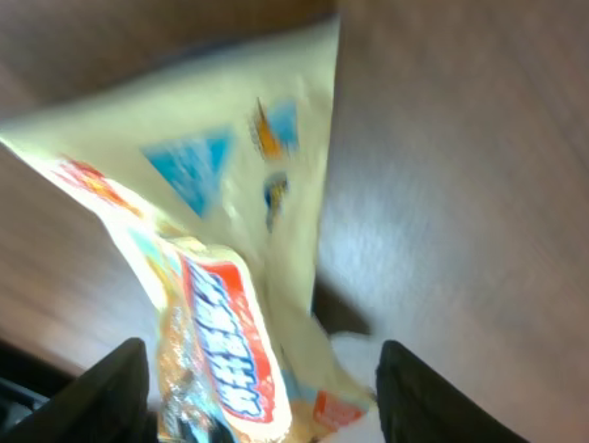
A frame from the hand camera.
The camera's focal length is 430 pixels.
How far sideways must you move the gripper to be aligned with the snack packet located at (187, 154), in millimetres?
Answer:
left by 23
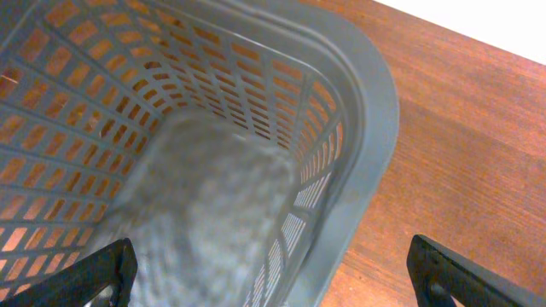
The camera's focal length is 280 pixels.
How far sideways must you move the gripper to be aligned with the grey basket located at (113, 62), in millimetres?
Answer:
left by 180
